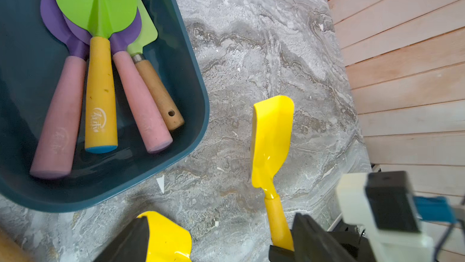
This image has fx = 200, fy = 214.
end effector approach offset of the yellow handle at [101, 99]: 101 mm
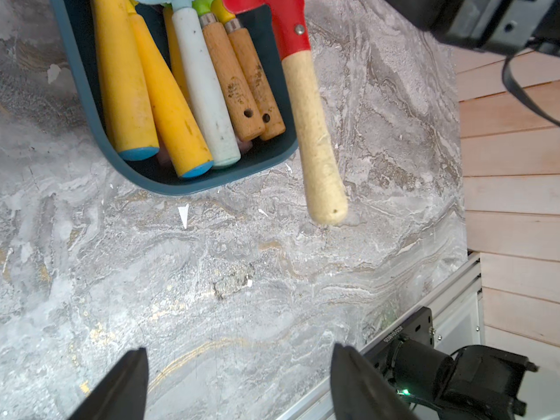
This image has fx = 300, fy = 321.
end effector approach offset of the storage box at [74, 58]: 94 mm
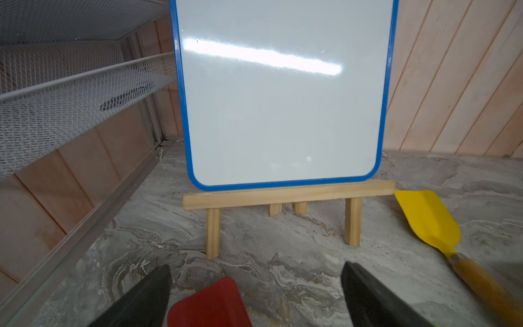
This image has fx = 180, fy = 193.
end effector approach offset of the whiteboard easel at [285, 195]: 86 mm
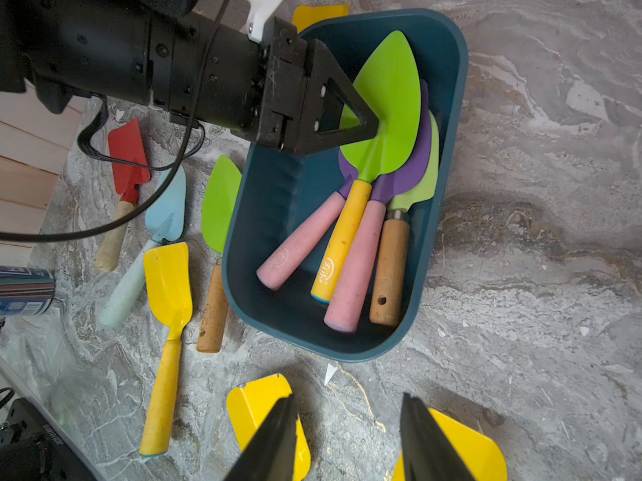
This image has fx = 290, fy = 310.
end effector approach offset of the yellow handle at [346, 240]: 158 mm
